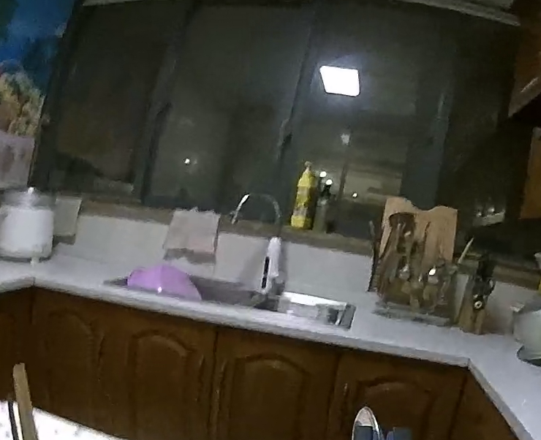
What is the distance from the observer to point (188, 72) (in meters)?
2.133

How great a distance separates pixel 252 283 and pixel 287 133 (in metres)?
0.680

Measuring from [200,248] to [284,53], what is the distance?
0.973 m

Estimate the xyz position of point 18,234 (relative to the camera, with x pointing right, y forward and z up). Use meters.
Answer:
(-0.997, 1.579, 0.003)

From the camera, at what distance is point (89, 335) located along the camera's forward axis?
133.9 cm

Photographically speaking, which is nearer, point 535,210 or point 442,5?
point 535,210

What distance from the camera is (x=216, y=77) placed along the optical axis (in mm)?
2100

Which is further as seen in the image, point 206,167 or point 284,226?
point 206,167

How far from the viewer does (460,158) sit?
1808mm

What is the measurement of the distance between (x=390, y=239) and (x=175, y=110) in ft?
4.038

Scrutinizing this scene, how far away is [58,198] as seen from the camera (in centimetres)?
198.9

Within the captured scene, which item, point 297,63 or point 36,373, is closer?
point 36,373

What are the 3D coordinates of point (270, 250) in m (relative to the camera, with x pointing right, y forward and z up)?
(-0.001, 1.646, -0.110)

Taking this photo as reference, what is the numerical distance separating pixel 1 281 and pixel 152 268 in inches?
21.56

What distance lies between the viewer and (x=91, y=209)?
1991 mm

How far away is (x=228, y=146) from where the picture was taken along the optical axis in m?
2.043

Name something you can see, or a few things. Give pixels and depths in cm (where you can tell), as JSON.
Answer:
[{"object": "sink", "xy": [294, 303]}, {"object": "metal spoon", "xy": [367, 422]}, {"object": "utensil rack", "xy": [418, 259], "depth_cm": 150.0}]

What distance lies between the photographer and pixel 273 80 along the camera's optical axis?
203.3 centimetres
